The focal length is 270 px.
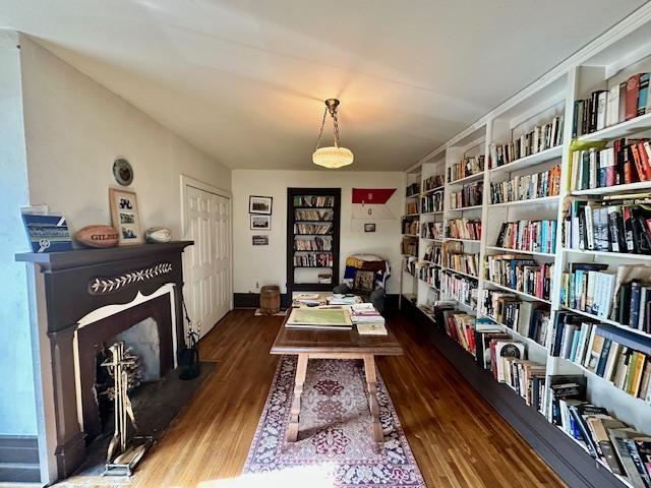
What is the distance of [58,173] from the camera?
1.57 meters

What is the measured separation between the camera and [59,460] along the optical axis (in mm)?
1492

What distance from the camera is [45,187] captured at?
4.89 ft

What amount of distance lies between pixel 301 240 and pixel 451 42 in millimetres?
3639

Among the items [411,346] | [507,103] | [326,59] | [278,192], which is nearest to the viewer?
[326,59]

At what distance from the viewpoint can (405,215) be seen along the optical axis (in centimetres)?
464

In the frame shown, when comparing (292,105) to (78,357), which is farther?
(292,105)

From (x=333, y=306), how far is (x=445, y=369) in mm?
1371

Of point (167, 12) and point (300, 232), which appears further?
point (300, 232)

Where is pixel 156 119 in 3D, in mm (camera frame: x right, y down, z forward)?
(-1538, -1132, 2496)

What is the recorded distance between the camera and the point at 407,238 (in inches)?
182

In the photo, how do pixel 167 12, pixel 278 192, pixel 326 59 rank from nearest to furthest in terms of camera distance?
pixel 167 12 → pixel 326 59 → pixel 278 192

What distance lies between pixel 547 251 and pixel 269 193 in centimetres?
382

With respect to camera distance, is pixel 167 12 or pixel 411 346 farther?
pixel 411 346

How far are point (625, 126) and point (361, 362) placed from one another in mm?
2625

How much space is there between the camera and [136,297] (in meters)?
2.10

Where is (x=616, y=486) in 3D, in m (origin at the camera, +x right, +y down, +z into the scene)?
(1.40, 1.16, 1.32)

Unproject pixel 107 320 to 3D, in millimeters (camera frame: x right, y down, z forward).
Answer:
(-1459, 514, 1838)

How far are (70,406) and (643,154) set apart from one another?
321 cm

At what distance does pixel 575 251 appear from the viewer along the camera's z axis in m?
1.58

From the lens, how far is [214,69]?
168 cm

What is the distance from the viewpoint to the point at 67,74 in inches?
64.0

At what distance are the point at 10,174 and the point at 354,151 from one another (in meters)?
3.00
